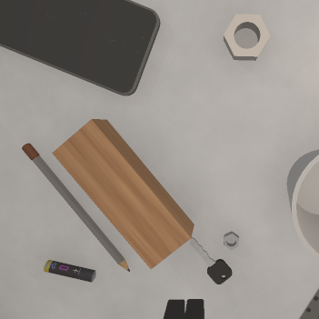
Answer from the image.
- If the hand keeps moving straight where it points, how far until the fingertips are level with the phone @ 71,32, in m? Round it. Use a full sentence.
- Along where the gripper points, the separation between its tips and the phone @ 71,32 is 0.12 m.
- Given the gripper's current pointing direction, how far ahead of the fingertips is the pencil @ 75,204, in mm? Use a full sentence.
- The axial distance from the jaws to the pencil @ 75,204 is 136 mm.
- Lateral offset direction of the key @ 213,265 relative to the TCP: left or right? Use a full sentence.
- To reach the key @ 213,265, the hand has to go right.
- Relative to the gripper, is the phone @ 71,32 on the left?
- Yes.
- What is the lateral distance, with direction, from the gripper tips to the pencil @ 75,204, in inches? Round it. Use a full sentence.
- I need to move sideways to line up with the pencil @ 75,204, and the move is 4 in left.
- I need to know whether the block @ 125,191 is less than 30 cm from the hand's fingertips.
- Yes.
